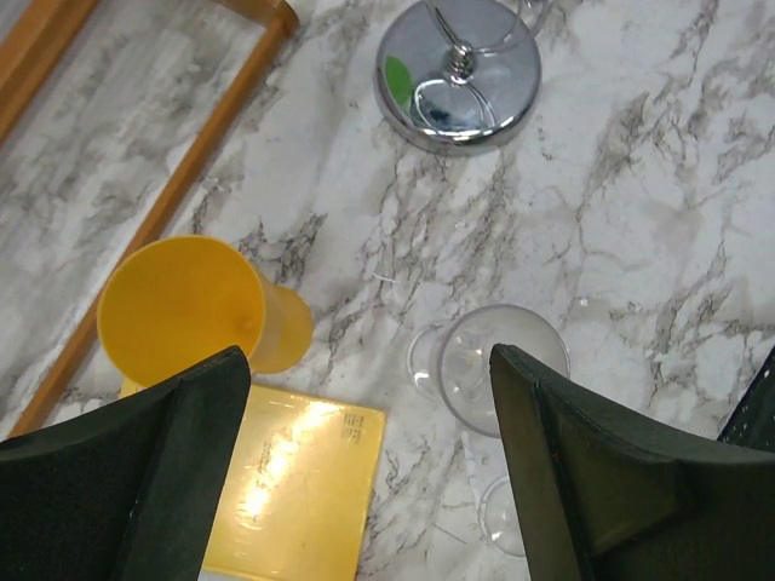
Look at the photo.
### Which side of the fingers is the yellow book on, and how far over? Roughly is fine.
left: 71 mm

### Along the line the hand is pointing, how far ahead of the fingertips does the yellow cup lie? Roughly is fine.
107 mm

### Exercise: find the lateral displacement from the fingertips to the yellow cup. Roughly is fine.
left: 119 mm

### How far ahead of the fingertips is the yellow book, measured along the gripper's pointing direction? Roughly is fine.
26 mm

